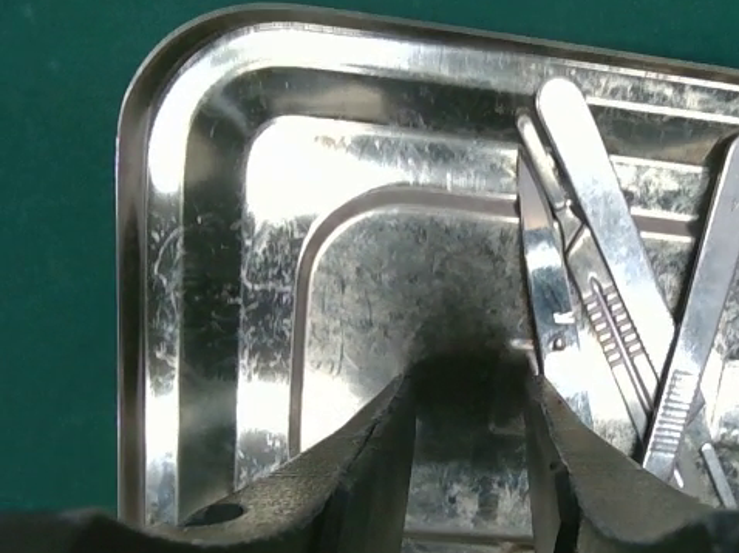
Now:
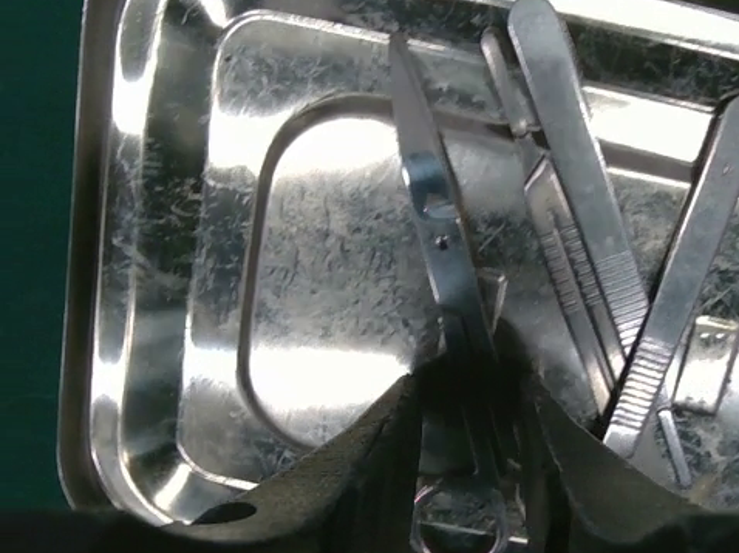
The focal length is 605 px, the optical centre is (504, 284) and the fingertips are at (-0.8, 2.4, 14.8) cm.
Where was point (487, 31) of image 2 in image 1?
[522, 113]
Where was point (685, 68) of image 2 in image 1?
[697, 137]
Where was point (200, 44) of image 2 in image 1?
[229, 153]
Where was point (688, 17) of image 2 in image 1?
[695, 92]
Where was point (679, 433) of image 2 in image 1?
[721, 469]
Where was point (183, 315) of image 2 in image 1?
[230, 418]
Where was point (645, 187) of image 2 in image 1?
[669, 248]
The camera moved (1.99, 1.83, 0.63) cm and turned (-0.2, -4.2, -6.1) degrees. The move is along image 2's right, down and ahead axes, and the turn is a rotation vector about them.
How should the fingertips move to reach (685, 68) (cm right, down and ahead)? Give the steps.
Same point in image 1: (697, 137)
Lens distortion: small
Corrected for the turn = (697, 137) rotated by (0.2, 4.2, 6.1) degrees = (762, 155)
Disparity in y = 155 - 68 = 87 px
Pixels from centre = 155 - 284 = -129 px
Depth = (focal length × move down - pixels from centre × move ahead) / disparity = (605 × 1.83 - (-129) × 0.63) / 87 = (1107.15 - (-81.27)) / 87 = 1188.42 / 87 = 13.7 cm
Right of the camera = (x - centre x) × depth / focal length = (685 - 504) × 13.7 / 605 = 4.1 cm
Down from the camera = (y - centre y) × depth / focal length = (68 - 284) × 13.7 / 605 = -4.9 cm
From the fingertips = (right, down, depth) - fingertips = (4.1, -4.9, 13.7) - (-0.8, 2.4, 14.8) = (4.9, -7.3, -1.1) cm
Would closing now pinch that exact spot? no
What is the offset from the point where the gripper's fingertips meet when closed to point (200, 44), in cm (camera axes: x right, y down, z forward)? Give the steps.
Same point in image 1: (229, 153)
Lens distortion: small
Corrected for the turn = (229, 153) rotated by (0.2, 4.2, 6.1) degrees = (296, 129)
Disparity in x = 296 - 200 = 96 px
Pixels from centre = 296 - 504 = -208 px
Depth = (focal length × move right - pixels from centre × move ahead) / disparity = (605 × 1.99 - (-208) × 0.63) / 96 = (1203.95 - (-131.04)) / 96 = 1334.99 / 96 = 13.9 cm
Right of the camera = (x - centre x) × depth / focal length = (200 - 504) × 13.9 / 605 = -7.0 cm
Down from the camera = (y - centre y) × depth / focal length = (44 - 284) × 13.9 / 605 = -5.5 cm
From the fingertips = (right, down, depth) - fingertips = (-7.0, -5.5, 13.9) - (-0.8, 2.4, 14.8) = (-6.2, -7.9, -0.9) cm
Would closing now pinch that exact spot? no
